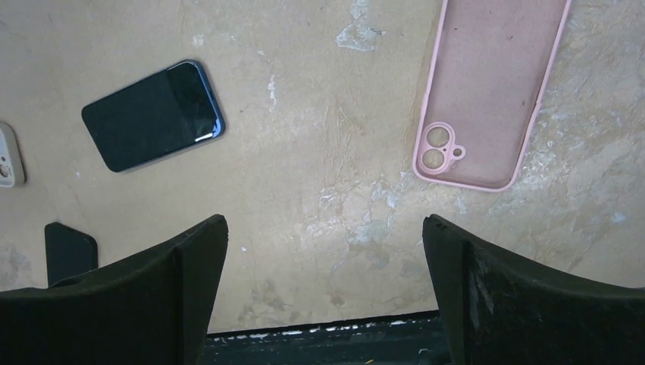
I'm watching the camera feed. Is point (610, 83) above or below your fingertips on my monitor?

above

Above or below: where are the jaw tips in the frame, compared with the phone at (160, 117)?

below

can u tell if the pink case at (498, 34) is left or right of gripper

right

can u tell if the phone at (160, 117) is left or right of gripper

left

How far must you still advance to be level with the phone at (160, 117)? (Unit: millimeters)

~160 mm

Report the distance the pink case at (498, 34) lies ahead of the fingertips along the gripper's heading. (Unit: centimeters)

~13.8 cm

